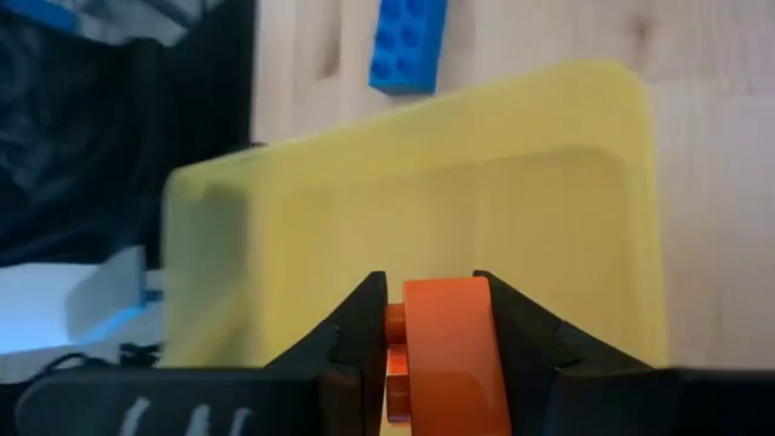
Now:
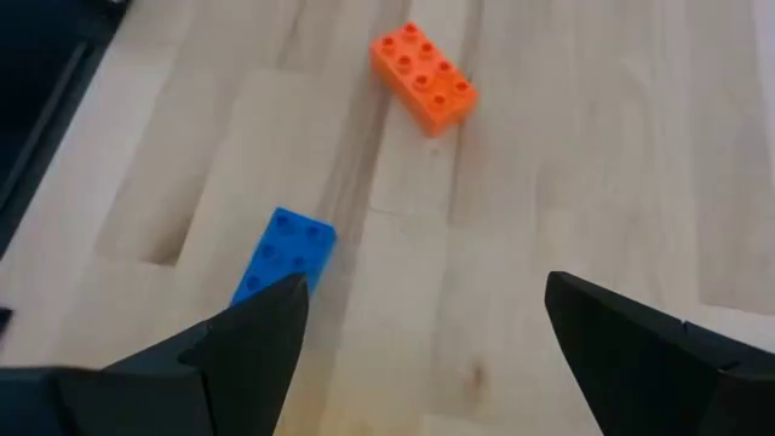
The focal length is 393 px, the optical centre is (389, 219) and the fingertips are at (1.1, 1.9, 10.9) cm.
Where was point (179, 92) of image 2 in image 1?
out of view
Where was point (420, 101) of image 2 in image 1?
out of view
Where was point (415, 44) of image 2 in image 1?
out of view
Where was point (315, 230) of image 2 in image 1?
out of view
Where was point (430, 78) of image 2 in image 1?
out of view
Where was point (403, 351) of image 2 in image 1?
[542, 49]
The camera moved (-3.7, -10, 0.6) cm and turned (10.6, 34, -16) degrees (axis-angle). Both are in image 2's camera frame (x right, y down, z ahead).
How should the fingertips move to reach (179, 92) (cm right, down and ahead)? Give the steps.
Same point in image 1: out of view, so can't triangulate
Depth: about 23.5 cm
Right of the camera: about -12.7 cm
Down from the camera: about -7.7 cm
From the fingertips = (right, down, depth) - fingertips = (-12.7, -7.7, 23.5) - (1.1, 1.9, 10.9) = (-13.8, -9.6, 12.6) cm
Would closing now pinch that exact spot? no
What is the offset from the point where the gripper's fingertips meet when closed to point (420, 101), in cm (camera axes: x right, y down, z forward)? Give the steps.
Same point in image 1: out of view, so can't triangulate
Depth: about 21.8 cm
Right of the camera = (x - centre x) * depth / focal length = (420 - 389) * 21.8 / 393 = 1.7 cm
Down from the camera = (y - centre y) * depth / focal length = (101 - 219) * 21.8 / 393 = -6.5 cm
From the fingertips = (right, down, depth) - fingertips = (1.7, -6.5, 21.8) - (1.1, 1.9, 10.9) = (0.6, -8.4, 10.9) cm
Would closing now pinch that exact spot? no
